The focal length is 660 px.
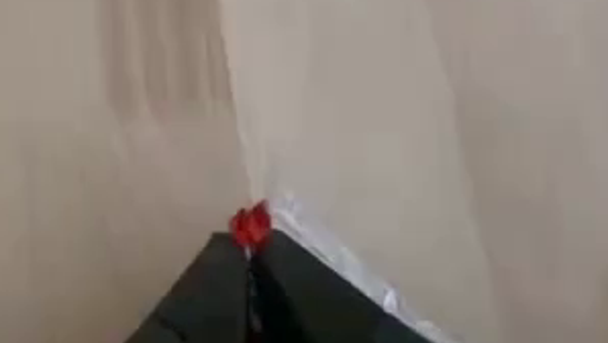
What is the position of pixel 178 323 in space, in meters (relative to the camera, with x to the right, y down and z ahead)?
(-0.014, 0.017, 0.071)

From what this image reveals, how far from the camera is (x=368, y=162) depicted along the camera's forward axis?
14.4 centimetres

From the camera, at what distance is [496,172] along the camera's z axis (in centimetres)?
14.8

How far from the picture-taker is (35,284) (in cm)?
12.8

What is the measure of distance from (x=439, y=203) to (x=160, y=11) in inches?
2.85

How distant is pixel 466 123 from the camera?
14.9 centimetres

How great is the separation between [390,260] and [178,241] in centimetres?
4.4

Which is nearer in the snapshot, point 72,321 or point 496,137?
point 72,321

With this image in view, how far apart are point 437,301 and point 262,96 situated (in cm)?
5.5

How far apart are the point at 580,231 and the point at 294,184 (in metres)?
0.059

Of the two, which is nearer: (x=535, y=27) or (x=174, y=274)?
(x=174, y=274)

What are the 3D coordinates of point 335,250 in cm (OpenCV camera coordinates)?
(0.6, 1.6, 14.0)

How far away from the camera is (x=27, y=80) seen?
0.440ft

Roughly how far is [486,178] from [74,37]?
9.3 cm

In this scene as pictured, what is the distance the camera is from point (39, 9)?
0.137m

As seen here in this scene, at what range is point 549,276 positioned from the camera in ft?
0.481

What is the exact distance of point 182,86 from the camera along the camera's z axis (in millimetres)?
140

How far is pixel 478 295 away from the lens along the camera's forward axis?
0.471 ft

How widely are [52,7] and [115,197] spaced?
45 mm

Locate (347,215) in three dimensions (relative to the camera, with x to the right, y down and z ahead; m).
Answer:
(0.008, 0.009, 0.142)

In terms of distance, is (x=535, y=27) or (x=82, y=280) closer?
(x=82, y=280)
